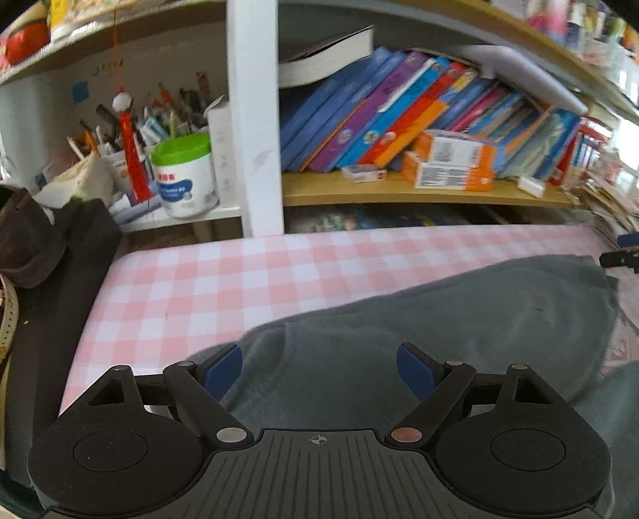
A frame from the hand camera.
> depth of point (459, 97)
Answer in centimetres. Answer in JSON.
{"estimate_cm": 34.9}
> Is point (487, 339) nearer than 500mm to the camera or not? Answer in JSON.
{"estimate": true}
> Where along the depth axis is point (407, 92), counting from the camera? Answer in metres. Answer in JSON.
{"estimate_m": 0.336}
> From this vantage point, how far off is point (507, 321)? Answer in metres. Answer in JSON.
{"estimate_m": 0.243}
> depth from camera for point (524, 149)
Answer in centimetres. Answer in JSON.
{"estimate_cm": 41.6}
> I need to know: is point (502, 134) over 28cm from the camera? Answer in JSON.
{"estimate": true}
